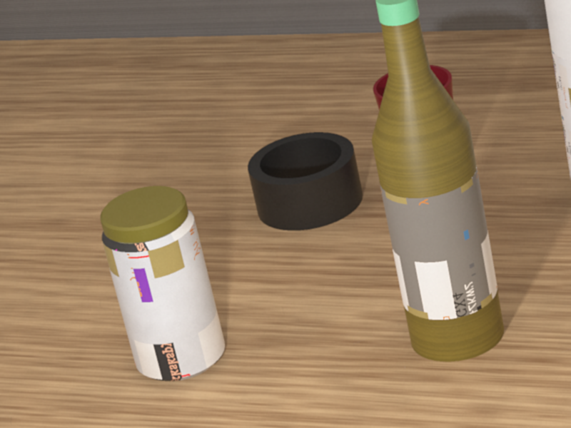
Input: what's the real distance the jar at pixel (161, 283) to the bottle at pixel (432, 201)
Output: Estimated: 0.23 metres.
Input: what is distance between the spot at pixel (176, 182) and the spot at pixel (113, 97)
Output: They're about 0.23 metres apart.
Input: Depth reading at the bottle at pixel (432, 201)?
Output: Roughly 1.61 metres from the viewpoint.
